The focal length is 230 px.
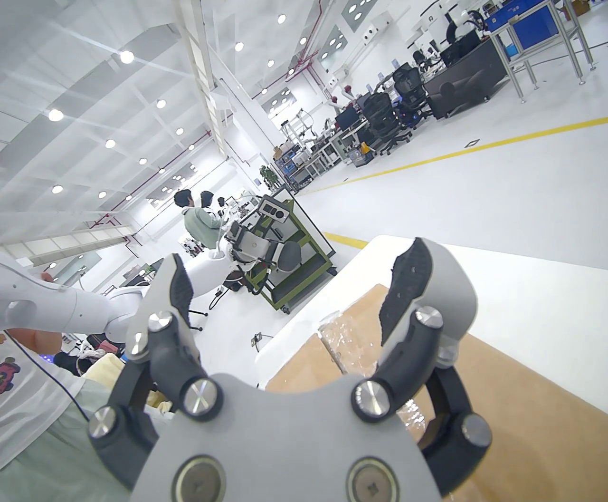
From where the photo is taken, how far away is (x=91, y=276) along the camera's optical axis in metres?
4.994

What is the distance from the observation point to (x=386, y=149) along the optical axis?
391.8cm

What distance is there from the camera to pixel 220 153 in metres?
6.083

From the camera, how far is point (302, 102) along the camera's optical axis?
19.590 feet

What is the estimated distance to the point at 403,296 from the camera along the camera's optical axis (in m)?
0.083

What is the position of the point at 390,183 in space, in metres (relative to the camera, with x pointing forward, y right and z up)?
(2.743, 1.167, 0.698)

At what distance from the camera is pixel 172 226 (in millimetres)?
5648

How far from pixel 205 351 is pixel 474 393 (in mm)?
2615

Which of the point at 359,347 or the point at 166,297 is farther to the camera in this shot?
the point at 359,347

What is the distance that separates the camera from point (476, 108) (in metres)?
2.738

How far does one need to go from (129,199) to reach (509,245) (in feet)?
23.972

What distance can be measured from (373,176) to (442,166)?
4.202 ft

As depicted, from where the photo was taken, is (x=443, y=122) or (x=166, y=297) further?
(x=443, y=122)

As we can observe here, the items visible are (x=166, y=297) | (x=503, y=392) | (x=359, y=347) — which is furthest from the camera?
(x=359, y=347)

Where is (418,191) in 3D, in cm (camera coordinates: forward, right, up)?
(214.2, 119.3, 46.6)

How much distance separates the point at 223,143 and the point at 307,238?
500.2 cm

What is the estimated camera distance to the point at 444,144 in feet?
8.406
